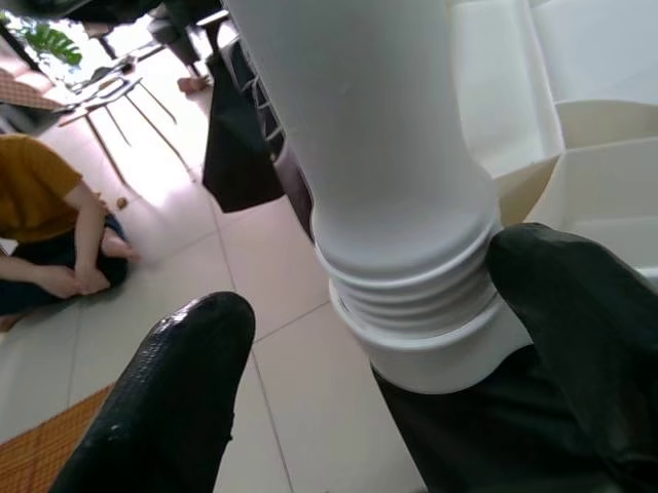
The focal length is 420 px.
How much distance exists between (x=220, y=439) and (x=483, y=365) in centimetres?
7.2

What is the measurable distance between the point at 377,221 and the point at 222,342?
0.136 feet

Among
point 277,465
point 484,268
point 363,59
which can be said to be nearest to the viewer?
point 363,59

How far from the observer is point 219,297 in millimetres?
90

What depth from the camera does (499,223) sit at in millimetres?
100

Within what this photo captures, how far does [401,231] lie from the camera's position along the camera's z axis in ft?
0.300

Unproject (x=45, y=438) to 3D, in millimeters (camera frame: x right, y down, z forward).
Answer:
(-638, 442, 933)

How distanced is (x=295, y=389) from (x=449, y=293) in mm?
856

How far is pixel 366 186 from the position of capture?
86mm

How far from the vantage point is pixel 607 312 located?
63mm

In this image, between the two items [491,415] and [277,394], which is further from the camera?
[277,394]

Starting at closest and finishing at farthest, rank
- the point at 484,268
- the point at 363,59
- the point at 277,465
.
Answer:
1. the point at 363,59
2. the point at 484,268
3. the point at 277,465

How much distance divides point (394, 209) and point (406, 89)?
2.6 cm

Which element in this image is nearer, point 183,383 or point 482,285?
point 183,383

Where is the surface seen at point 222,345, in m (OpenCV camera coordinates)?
(-0.021, 0.021, 0.083)

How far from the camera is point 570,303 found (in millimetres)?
71

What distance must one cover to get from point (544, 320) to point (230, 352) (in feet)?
0.203

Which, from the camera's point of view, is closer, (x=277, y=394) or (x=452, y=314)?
(x=452, y=314)

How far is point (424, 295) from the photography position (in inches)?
3.80

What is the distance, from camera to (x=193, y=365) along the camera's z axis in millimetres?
73

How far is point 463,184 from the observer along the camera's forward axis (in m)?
0.091

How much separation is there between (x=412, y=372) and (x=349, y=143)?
0.071 meters

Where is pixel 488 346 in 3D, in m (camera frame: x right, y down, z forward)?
(0.042, 0.028, 0.109)
